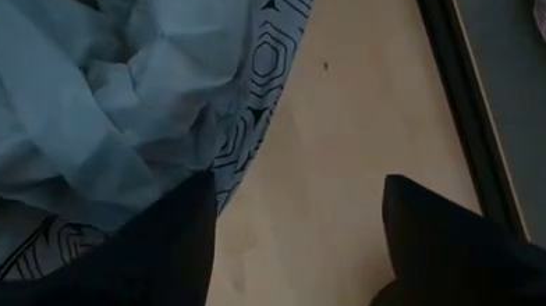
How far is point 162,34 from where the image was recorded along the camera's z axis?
0.08 meters

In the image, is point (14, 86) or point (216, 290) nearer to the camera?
point (14, 86)

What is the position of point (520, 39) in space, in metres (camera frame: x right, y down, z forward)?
(0.588, -0.272, 1.079)

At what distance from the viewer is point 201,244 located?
9.1cm

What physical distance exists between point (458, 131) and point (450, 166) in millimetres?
29

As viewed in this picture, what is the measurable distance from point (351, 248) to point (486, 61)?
0.88 metres

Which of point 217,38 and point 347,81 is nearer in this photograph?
point 217,38

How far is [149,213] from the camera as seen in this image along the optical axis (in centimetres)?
8.1

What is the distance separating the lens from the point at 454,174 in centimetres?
38.0

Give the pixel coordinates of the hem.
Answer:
[276,47]

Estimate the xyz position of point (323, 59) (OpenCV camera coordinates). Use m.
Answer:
(0.041, -0.077, 0.367)

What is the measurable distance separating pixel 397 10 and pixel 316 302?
0.814 ft

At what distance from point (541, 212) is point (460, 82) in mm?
874

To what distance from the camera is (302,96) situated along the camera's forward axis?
0.37 metres

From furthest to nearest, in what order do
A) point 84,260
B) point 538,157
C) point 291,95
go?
point 538,157 > point 291,95 > point 84,260

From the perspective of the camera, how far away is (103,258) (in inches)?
2.57

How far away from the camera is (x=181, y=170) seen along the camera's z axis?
3.74 inches

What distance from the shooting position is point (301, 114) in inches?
14.48
